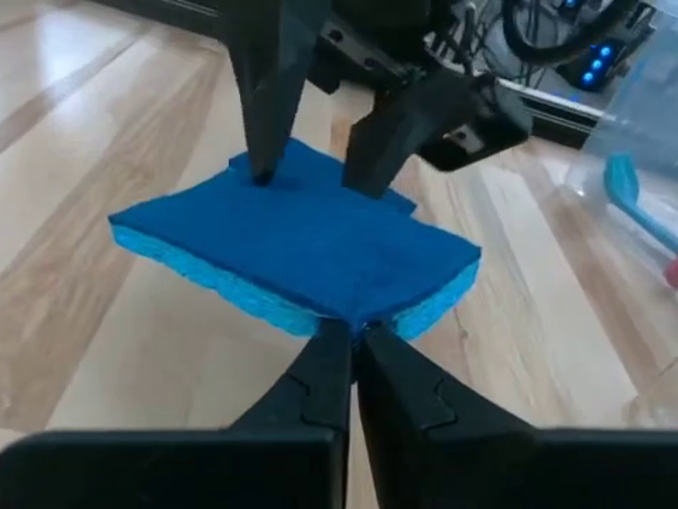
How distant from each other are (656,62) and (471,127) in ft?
0.795

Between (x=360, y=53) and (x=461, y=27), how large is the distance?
0.172 ft

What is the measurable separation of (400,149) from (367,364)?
153mm

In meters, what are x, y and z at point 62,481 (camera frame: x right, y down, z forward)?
(-0.022, 0.018, 0.035)

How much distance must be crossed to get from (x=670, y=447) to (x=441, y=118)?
0.684ft

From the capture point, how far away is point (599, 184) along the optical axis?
0.436 meters

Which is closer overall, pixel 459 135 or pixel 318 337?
pixel 318 337

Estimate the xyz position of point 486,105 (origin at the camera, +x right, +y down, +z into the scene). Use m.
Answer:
(0.073, -0.075, 0.234)

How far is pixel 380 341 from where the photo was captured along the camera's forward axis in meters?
0.091

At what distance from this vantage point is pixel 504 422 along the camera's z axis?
6.2 centimetres

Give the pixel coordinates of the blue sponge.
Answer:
(297, 260)

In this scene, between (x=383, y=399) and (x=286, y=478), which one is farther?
(x=383, y=399)

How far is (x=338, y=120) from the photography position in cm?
41.9

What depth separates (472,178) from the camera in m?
0.418

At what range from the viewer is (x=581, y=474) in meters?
0.037

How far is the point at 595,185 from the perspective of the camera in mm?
440

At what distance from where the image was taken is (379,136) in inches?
8.77

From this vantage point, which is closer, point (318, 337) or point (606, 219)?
point (318, 337)
